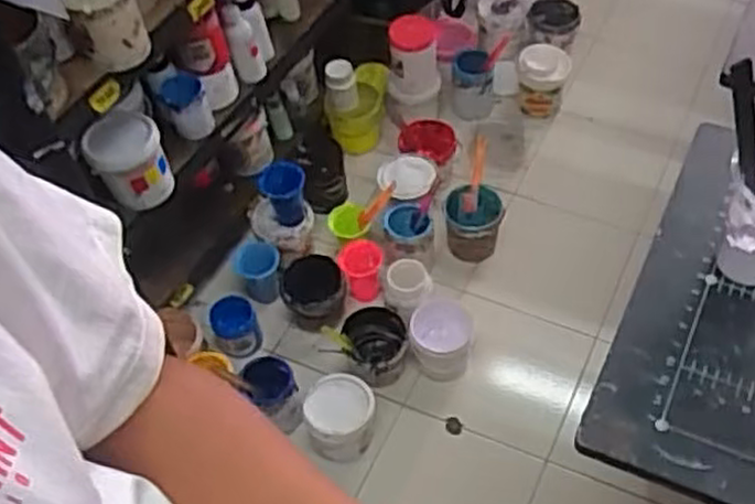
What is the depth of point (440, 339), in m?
1.502
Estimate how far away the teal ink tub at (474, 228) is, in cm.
174.7
